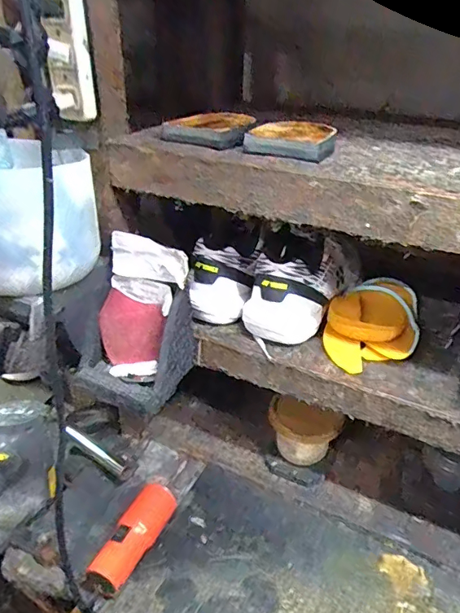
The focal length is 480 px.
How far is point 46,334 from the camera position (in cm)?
50.6

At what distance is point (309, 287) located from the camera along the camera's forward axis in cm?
51.2

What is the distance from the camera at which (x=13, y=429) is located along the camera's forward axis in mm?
571

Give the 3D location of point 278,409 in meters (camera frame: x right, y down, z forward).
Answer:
(0.064, 0.137, 0.630)

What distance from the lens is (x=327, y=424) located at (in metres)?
0.60

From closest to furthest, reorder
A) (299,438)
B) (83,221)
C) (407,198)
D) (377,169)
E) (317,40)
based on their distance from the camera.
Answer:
1. (407,198)
2. (377,169)
3. (83,221)
4. (299,438)
5. (317,40)

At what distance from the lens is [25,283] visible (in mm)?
463

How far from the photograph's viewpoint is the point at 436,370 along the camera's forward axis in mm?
504

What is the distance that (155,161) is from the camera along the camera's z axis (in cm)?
46.6

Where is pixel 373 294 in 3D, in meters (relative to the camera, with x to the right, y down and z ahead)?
(0.178, -0.015, 0.595)

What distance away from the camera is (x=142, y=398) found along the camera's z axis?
51.0cm

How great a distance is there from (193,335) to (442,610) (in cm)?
39.4

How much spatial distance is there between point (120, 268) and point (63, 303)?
0.239ft

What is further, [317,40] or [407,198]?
[317,40]

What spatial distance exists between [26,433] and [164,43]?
0.57 metres

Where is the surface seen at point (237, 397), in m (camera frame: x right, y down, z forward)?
(0.012, 0.147, 0.765)

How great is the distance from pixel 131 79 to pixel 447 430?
613 millimetres

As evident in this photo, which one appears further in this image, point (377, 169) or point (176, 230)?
point (176, 230)

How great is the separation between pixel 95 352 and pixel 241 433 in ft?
0.84

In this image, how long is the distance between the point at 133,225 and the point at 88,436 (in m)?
0.35

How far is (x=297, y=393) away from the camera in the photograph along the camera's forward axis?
0.52 m

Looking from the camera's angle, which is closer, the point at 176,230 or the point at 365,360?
the point at 365,360

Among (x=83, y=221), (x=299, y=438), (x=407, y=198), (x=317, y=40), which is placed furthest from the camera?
(x=317, y=40)
